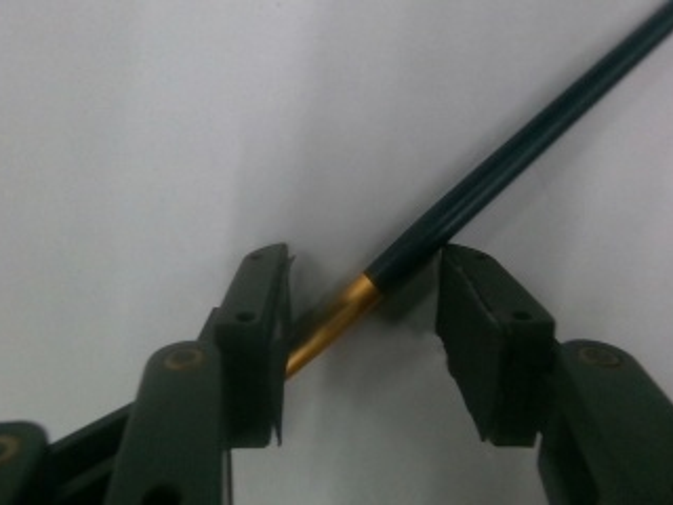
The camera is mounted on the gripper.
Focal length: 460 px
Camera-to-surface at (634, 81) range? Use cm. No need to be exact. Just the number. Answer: 10
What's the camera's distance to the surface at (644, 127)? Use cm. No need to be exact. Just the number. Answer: 10
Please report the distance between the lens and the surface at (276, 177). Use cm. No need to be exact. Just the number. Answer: 10
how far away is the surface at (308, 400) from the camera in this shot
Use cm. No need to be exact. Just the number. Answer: 11
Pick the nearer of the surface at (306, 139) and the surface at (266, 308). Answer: surface at (266, 308)
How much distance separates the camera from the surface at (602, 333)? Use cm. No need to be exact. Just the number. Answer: 11
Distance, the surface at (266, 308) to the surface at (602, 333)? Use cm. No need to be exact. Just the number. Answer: 9
